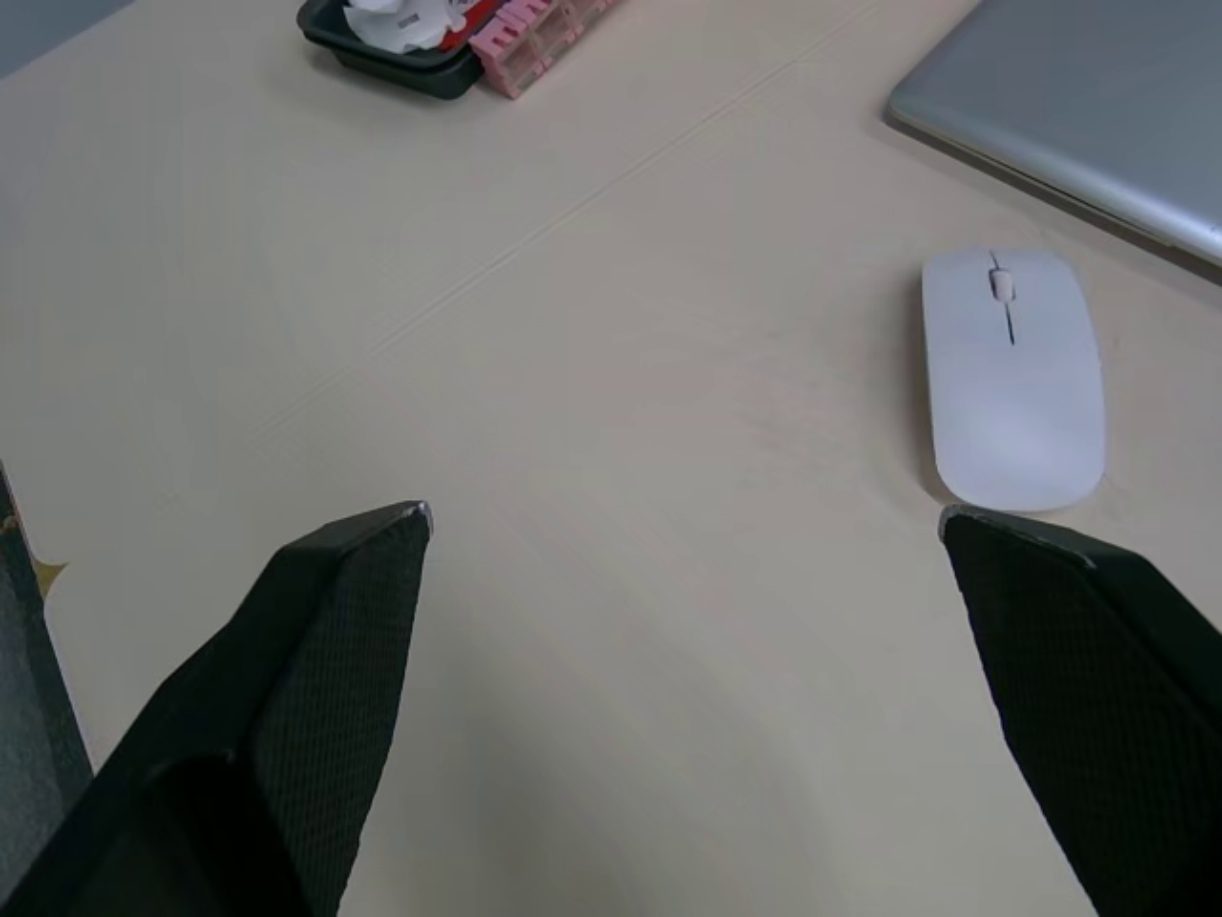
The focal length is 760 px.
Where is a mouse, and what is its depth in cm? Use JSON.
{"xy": [1012, 377], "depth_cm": 26.8}
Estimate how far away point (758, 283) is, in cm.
32.5
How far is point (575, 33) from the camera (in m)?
0.423
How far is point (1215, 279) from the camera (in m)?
0.284
